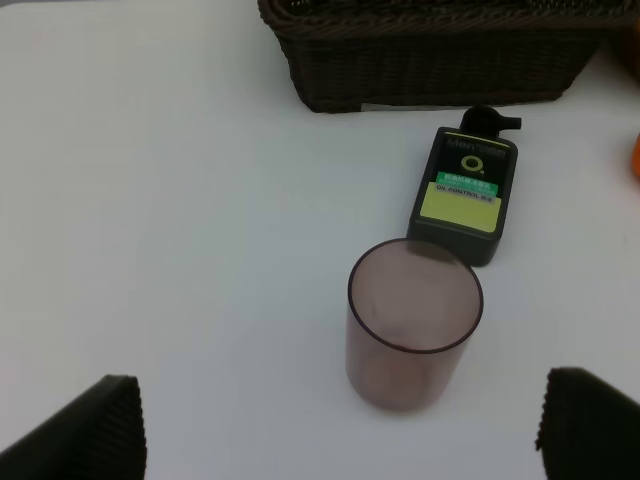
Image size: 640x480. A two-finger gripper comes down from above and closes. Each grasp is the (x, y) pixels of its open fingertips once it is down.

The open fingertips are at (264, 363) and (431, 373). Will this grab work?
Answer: No

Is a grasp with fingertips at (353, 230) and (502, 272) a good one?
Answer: No

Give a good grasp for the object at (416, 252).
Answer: [[328, 295], [491, 342]]

